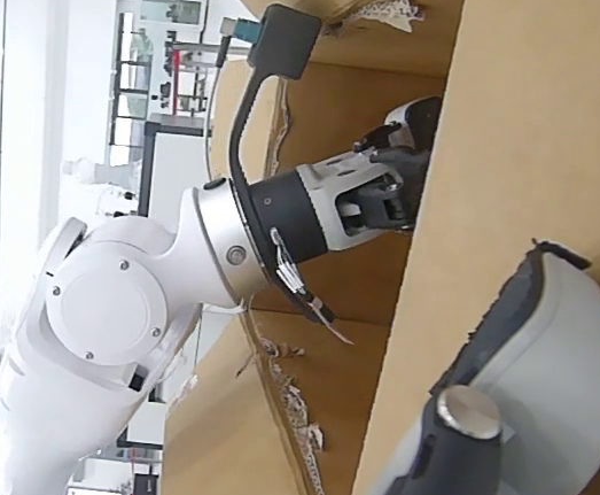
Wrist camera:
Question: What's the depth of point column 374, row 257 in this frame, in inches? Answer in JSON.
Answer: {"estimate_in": 20.3}

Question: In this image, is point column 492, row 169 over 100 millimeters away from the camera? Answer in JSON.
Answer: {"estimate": true}

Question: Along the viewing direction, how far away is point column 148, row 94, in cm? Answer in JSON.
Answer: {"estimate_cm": 540.7}

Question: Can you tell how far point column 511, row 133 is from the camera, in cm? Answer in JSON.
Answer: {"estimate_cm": 14.6}

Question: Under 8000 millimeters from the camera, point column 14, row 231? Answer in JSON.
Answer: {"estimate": true}

